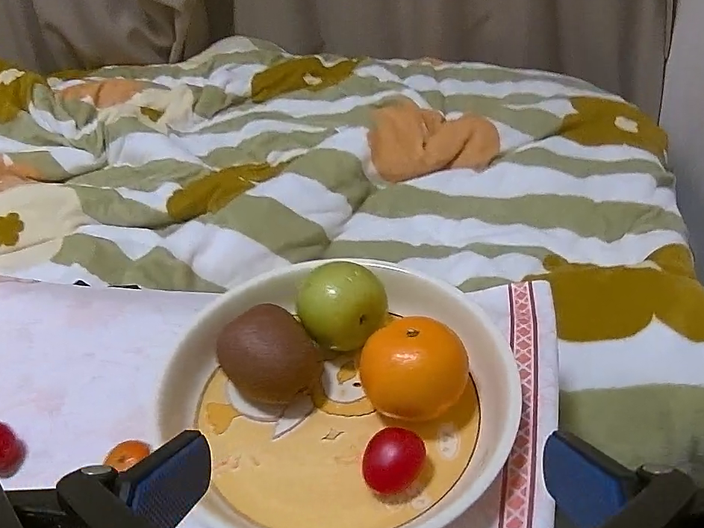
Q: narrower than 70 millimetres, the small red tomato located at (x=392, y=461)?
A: Yes.
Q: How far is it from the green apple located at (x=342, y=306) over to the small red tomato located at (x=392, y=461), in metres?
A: 0.096 metres.
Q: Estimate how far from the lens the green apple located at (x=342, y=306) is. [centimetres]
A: 31.8 centimetres.
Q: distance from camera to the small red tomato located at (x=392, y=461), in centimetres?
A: 26.5 centimetres.
